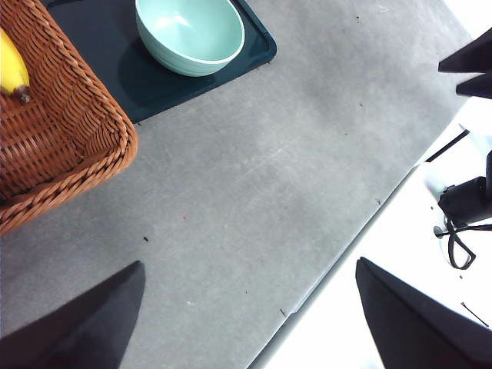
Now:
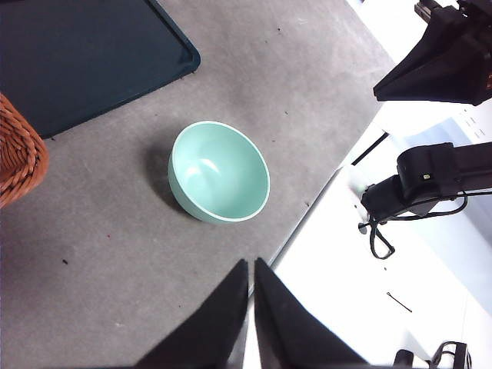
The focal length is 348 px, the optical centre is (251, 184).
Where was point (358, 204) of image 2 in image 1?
[435, 206]
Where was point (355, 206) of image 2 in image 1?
[431, 207]
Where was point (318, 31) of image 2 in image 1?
[400, 19]
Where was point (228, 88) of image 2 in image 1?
[302, 79]
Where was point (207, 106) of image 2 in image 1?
[280, 96]
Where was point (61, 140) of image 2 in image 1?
[146, 125]
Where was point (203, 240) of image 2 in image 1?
[271, 230]
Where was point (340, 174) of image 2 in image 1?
[415, 172]
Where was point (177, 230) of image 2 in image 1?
[246, 218]
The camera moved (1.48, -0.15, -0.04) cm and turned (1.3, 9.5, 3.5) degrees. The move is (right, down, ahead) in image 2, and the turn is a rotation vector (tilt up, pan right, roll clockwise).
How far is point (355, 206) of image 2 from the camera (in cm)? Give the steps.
In image 1: (431, 207)
Lens distortion: small
Without the rotation = (431, 207) rotated by (-1.3, -9.5, -3.5) degrees = (364, 205)
Disparity in x = 364 - 355 = 9 px, too small to triangulate
Depth ≈ 57.1 cm
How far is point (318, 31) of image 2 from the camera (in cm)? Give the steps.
In image 1: (400, 19)
Lens distortion: small
Without the rotation = (400, 19) rotated by (-1.3, -9.5, -3.5) degrees = (325, 30)
Disparity in x = 325 - 318 = 7 px, too small to triangulate
Depth ≈ 75.6 cm
